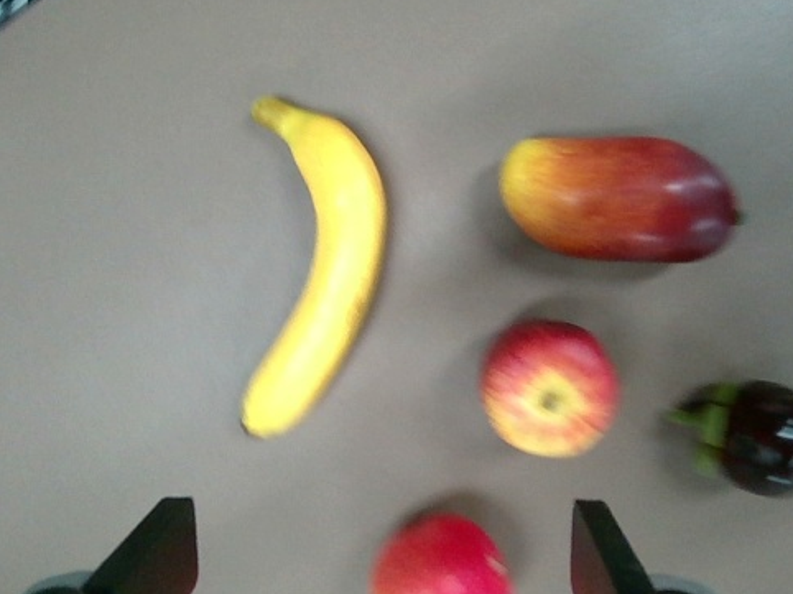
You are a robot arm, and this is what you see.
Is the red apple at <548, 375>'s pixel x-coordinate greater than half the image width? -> yes
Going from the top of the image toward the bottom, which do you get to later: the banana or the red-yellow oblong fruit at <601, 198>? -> the banana
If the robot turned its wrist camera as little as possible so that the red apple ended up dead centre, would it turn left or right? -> right
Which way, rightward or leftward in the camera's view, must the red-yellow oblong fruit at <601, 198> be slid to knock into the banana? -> leftward
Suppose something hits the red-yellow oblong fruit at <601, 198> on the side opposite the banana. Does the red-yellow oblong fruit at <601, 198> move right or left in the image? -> left
